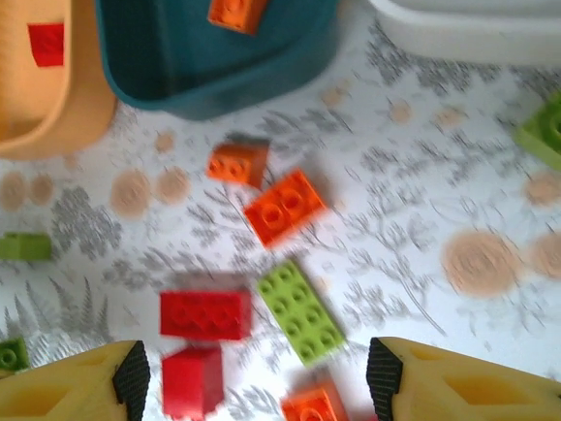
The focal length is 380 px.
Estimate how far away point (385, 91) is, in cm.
25.0
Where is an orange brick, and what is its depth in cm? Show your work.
Position in the image: (291, 203)
Edges: (255, 230), (312, 187)
Apparent size = √((312 − 255)² + (230 − 187)²) = 71 px
Physical size ≈ 4.7 cm
Depth = focal length × physical size ÷ apparent size = 380 × 4.7 ÷ 71 = 25.2 cm
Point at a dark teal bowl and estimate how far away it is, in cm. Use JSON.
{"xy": [183, 66], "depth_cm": 30.7}
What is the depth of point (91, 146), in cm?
33.9
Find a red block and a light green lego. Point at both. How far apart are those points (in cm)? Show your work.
Red block: pixel (191, 314), depth ≈ 26.4 cm
Light green lego: pixel (312, 333), depth ≈ 24.3 cm
Difference across the image ≈ 8.1 cm
Depth difference = 26.4 − 24.3 = 2.1 cm
Straight-line distance = √(difference across the image² + depth difference²) = √(8.1² + 2.1²) = 8.4 cm
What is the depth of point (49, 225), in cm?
34.9
